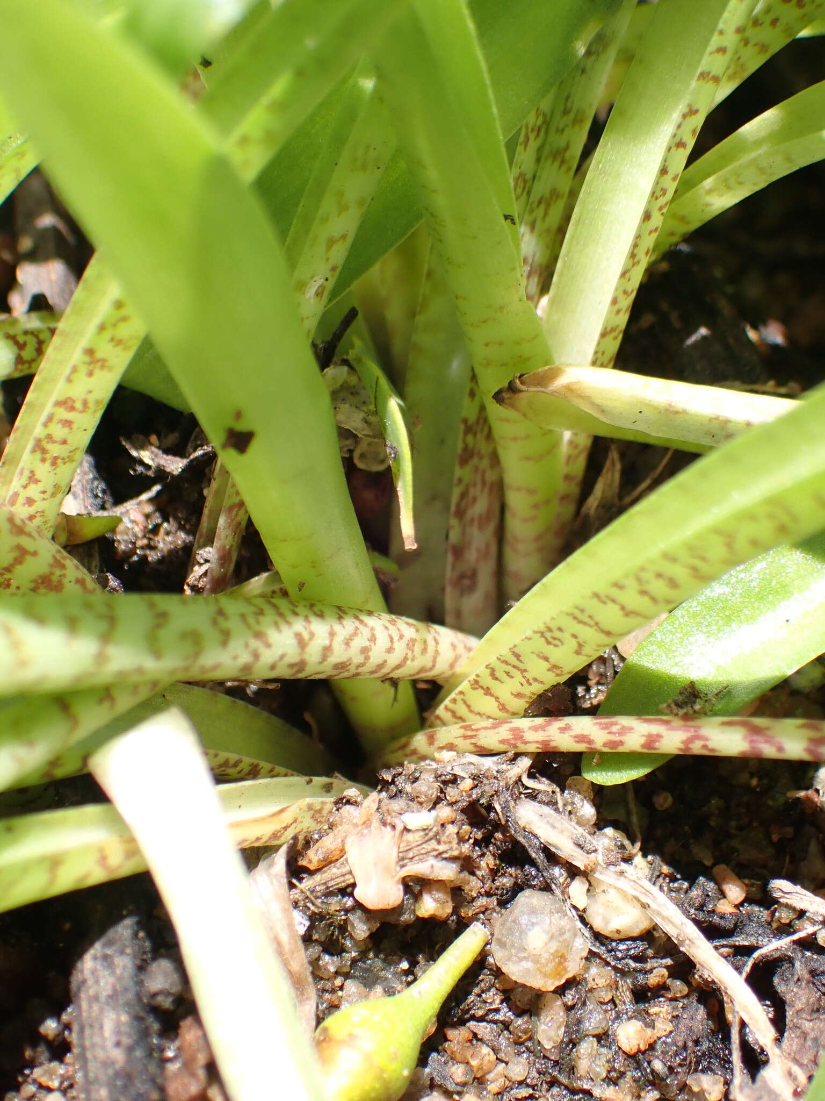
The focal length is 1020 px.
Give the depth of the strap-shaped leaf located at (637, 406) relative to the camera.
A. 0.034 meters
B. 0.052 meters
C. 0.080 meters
B.

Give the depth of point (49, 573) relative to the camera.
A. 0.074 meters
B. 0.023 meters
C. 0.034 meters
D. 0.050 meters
D.

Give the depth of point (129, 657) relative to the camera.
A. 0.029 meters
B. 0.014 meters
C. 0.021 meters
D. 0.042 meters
D.

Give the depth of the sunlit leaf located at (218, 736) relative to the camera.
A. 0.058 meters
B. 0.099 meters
A.

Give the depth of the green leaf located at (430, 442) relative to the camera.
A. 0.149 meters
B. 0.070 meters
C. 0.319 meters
B.

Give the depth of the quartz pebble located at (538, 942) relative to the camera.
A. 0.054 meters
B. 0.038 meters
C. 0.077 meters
A.

